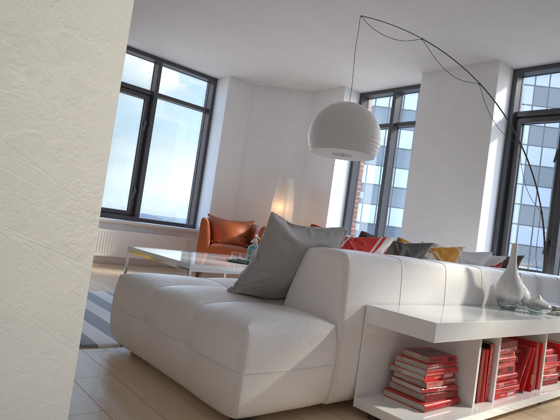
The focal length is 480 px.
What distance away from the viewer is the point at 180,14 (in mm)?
5420

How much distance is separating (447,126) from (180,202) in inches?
160

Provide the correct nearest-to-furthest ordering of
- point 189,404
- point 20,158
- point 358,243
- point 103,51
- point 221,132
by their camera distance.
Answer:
point 20,158
point 103,51
point 189,404
point 358,243
point 221,132

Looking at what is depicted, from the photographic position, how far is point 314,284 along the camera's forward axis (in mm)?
2265

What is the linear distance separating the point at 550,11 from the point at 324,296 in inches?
144

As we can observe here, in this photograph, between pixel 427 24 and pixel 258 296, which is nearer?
pixel 258 296

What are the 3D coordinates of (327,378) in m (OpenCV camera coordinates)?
(0.21, 0.72, 2.08)

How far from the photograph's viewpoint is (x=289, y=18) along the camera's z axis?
5.13m

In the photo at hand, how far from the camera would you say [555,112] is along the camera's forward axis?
527 cm

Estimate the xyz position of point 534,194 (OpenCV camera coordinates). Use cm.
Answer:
(283, -17, 538)

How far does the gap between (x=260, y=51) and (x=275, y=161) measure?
190 centimetres

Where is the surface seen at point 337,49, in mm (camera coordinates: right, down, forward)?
(681, -1914, 5783)

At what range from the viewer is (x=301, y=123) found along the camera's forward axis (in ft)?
25.1

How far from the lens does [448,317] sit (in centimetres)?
216

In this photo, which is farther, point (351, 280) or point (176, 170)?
point (176, 170)

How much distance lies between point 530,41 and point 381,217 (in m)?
2.86

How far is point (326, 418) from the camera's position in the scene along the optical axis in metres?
2.10

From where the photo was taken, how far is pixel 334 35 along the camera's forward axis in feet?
17.7

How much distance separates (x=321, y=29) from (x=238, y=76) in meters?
2.37

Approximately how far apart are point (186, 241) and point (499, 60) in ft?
15.5

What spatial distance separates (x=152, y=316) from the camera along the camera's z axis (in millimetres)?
2345

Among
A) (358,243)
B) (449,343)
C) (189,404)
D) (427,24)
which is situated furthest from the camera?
(427,24)

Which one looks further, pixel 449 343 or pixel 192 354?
pixel 449 343
